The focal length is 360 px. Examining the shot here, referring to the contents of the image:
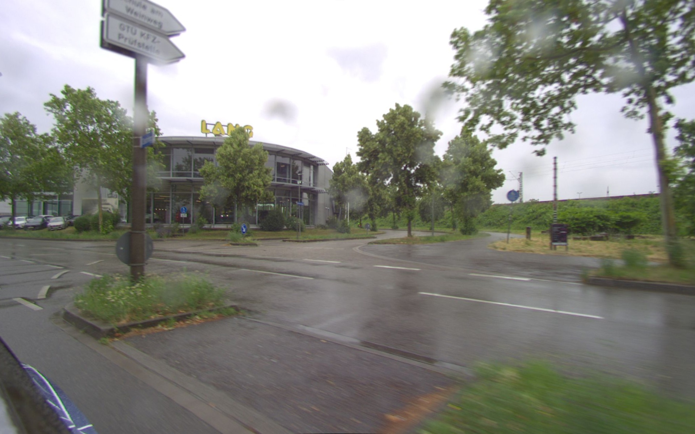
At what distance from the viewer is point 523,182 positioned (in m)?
18.6

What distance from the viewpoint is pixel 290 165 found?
44930 millimetres

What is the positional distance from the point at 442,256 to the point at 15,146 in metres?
40.9

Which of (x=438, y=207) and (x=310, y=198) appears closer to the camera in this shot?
(x=310, y=198)

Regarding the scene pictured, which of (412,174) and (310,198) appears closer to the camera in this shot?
(412,174)

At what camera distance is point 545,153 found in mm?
13094

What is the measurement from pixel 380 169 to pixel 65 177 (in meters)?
33.0

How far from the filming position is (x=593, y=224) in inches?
1327

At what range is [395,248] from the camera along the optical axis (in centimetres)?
1728

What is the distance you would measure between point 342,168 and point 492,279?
39314 mm

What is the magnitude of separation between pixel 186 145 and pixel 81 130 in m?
12.2

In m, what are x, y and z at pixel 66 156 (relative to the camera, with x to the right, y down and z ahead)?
(-20.66, -4.34, 27.06)

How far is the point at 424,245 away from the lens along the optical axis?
19.0m

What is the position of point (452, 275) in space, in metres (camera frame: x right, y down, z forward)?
(2.77, 1.45, 9.09)

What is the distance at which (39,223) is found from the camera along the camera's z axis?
4573 cm

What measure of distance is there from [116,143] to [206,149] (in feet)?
35.5

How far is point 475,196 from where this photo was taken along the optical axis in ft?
107

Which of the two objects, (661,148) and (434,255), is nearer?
(661,148)

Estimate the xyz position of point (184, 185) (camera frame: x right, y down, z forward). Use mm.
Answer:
(-17272, -3195, 39552)

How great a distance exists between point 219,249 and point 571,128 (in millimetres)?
16094

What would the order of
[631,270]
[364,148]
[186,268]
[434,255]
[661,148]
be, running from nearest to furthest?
[631,270]
[661,148]
[186,268]
[434,255]
[364,148]

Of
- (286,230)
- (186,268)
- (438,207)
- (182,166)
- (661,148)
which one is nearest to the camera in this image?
(661,148)

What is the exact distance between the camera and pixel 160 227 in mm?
36621
